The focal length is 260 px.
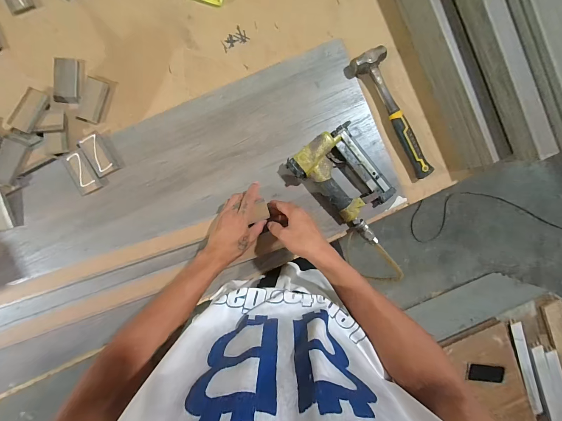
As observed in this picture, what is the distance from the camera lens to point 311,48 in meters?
0.53

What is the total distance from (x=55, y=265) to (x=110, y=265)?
10.3 cm

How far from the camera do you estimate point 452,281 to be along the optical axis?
5.251 ft

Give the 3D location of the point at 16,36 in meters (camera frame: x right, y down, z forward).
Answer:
(-0.500, -0.329, 0.483)

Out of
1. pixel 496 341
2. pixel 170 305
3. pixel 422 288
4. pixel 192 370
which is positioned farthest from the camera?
pixel 422 288

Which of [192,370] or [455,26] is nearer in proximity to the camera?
[192,370]

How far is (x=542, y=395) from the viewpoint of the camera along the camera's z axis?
1.31 m

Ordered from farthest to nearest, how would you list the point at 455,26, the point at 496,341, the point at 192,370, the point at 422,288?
the point at 422,288 → the point at 496,341 → the point at 455,26 → the point at 192,370

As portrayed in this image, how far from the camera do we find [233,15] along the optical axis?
1.692 ft

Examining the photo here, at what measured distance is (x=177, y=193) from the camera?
0.52 metres

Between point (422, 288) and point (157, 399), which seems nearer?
point (157, 399)

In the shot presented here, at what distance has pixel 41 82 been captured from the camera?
0.49 m

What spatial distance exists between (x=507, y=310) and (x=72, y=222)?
74.72 inches

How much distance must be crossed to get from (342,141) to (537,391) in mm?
1773

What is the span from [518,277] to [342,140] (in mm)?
1936

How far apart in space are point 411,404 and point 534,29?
0.59 m

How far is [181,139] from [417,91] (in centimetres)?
52.9

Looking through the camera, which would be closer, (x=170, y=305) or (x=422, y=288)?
(x=170, y=305)

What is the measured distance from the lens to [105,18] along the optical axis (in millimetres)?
490

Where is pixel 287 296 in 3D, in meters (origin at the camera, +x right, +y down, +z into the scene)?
(0.009, 0.125, 0.375)

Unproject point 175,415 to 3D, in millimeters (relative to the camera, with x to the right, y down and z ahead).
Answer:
(-89, 172, 214)

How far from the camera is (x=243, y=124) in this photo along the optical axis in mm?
517

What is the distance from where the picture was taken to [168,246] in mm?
514
